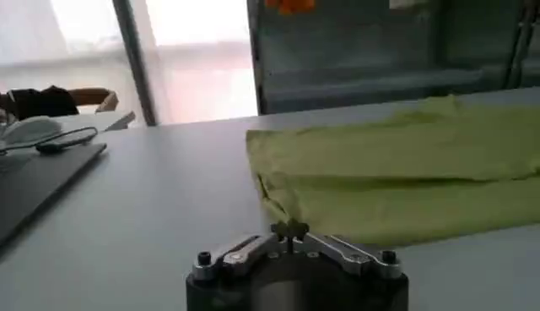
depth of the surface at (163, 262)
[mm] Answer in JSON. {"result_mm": 224}
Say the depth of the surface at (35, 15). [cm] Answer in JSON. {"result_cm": 150.7}
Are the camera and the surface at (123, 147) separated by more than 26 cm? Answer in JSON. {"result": true}
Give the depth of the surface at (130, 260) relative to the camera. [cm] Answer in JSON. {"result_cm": 22.8}
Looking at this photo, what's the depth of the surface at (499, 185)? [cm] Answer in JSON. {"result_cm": 27.8}
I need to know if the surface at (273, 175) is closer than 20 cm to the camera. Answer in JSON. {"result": false}
